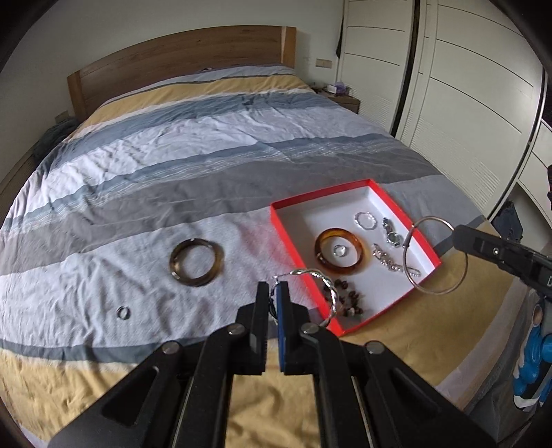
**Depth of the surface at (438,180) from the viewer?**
46.8 centimetres

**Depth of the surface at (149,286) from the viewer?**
25.1 centimetres

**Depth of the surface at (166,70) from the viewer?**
105.4 centimetres

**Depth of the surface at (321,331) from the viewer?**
7.5 centimetres

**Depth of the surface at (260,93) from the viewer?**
100.1 centimetres

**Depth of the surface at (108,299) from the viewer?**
22.7 centimetres

